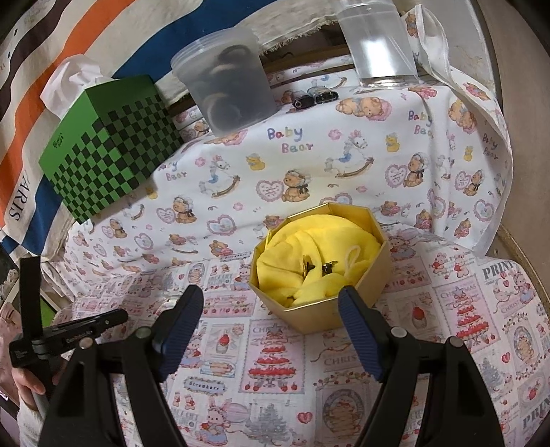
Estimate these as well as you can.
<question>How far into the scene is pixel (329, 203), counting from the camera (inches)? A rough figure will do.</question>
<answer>about 9 inches</answer>
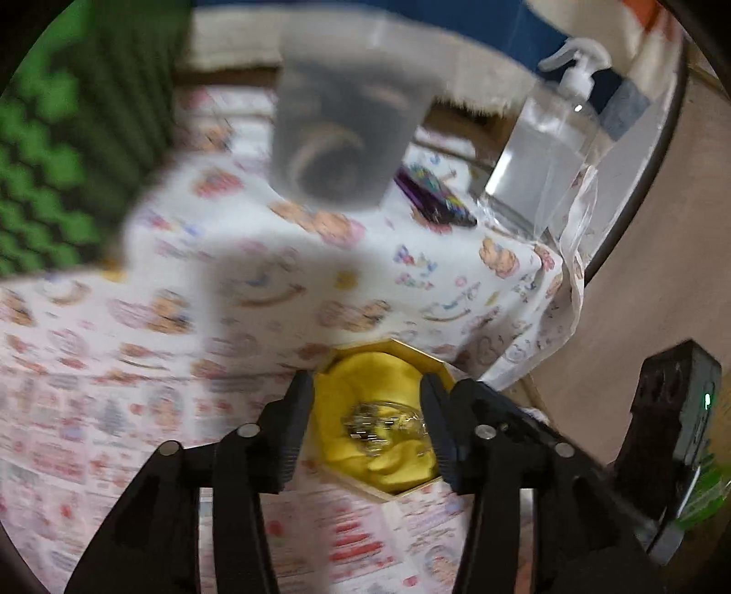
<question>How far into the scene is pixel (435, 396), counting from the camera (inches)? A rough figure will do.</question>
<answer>about 4 inches</answer>
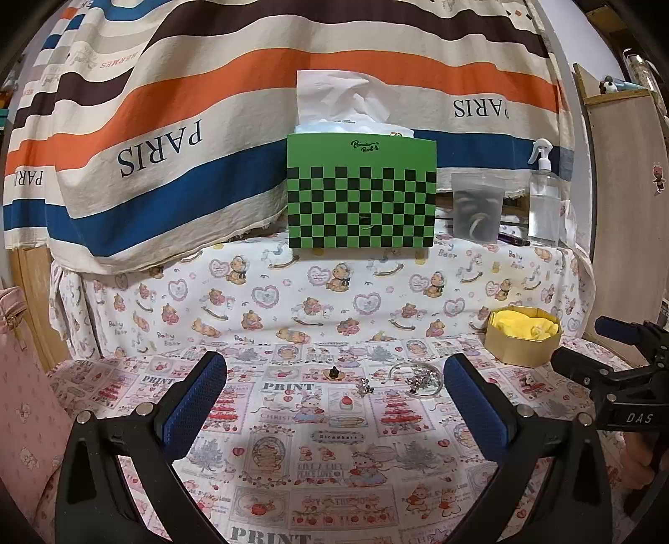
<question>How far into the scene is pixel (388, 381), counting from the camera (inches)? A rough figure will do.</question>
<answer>about 11 inches</answer>
